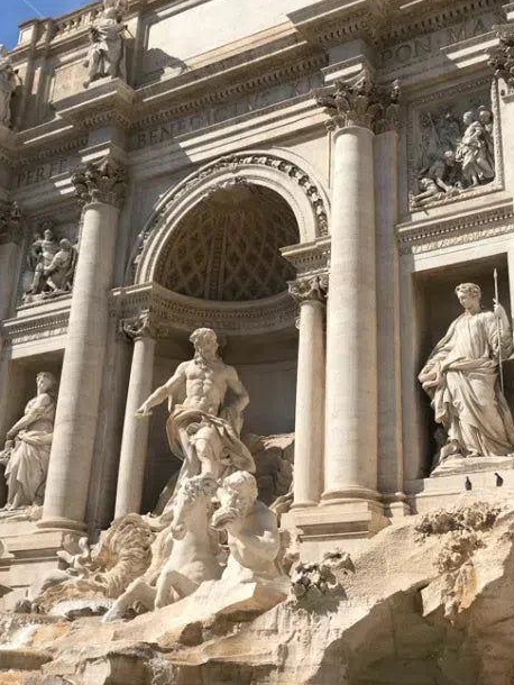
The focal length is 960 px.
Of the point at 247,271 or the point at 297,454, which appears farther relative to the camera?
the point at 247,271

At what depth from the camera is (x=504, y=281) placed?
661 inches

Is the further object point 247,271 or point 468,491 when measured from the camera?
point 247,271

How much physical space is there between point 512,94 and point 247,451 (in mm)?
8018

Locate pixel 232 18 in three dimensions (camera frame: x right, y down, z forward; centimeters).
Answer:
(-56, -746, 2202)

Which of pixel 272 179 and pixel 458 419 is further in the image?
pixel 272 179

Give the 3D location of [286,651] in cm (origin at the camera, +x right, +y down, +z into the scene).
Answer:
(28, 284, 898)

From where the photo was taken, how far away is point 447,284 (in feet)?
57.8

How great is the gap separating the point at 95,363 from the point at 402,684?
12132mm

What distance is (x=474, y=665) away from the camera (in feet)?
30.3

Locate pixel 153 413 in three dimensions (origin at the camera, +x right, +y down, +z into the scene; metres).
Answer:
(-2.18, 1.50, 20.56)

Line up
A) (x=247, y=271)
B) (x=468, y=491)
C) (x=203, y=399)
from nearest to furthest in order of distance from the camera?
(x=468, y=491) → (x=203, y=399) → (x=247, y=271)

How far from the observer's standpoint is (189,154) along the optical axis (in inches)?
836

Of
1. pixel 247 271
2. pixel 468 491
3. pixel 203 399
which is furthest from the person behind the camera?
pixel 247 271

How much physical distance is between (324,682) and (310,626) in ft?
1.83

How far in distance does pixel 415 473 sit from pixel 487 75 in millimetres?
7531

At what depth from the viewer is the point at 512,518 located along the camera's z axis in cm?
931

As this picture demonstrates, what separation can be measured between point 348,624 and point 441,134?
457 inches

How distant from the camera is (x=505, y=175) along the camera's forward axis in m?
16.7

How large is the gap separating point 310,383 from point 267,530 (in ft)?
18.4

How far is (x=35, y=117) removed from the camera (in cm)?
2453

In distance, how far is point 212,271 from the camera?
22032 millimetres

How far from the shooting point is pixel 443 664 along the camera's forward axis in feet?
30.4
